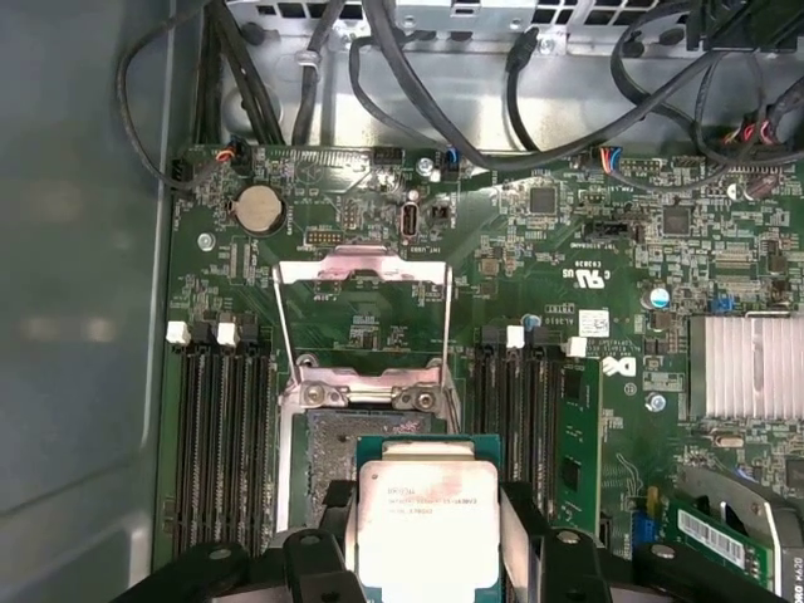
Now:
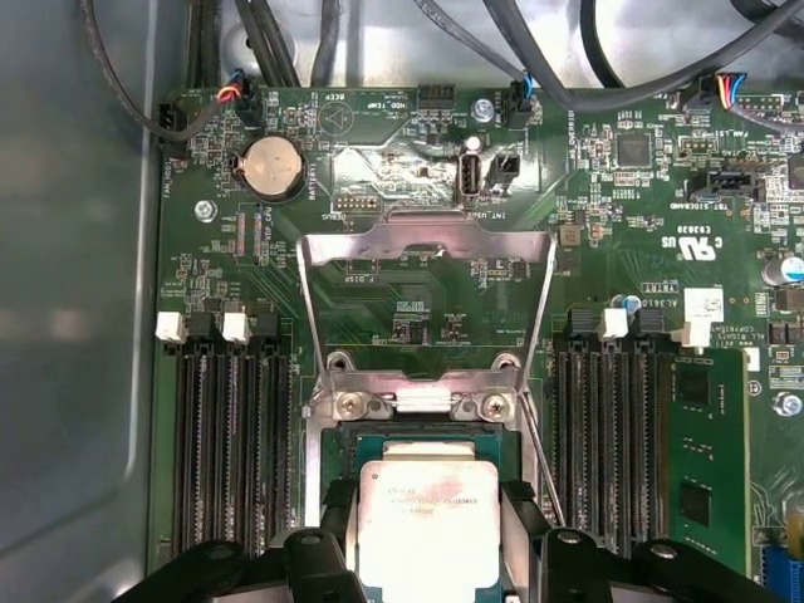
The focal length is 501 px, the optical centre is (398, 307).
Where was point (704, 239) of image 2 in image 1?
[595, 271]
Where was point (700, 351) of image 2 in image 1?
[577, 360]
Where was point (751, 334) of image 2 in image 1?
[630, 347]
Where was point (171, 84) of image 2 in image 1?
[181, 139]
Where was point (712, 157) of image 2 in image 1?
[605, 207]
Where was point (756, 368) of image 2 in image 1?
[633, 374]
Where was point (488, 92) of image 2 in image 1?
[430, 152]
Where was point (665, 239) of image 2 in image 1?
[565, 271]
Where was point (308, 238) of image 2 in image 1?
[281, 263]
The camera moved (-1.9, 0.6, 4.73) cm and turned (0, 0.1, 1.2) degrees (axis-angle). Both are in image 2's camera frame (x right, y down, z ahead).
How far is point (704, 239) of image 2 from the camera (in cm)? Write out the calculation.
In image 1: (595, 271)
Lens distortion: small
Without the rotation = (595, 271) rotated by (0, -0.1, -1.2) degrees = (593, 267)
Disparity in x = 593 - 704 = -111 px
Pixels from centre = 593 - 398 = 195 px
Depth = (focal length * move right - pixels from centre * move ahead) / disparity = (501 * (-1.9) - 195 * 4.73) / (-111) = (-951.9 - 922.35) / (-111) = -1874.25 / (-111) = 16.9 cm
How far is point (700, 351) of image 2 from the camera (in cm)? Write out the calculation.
In image 1: (577, 360)
Lens distortion: small
Without the rotation = (577, 360) rotated by (0, -0.1, -1.2) degrees = (577, 356)
Disparity in x = 577 - 700 = -123 px
Pixels from centre = 577 - 398 = 179 px
Depth = (focal length * move right - pixels from centre * move ahead) / disparity = (501 * (-1.9) - 179 * 4.73) / (-123) = (-951.9 - 846.67) / (-123) = -1798.57 / (-123) = 14.6 cm
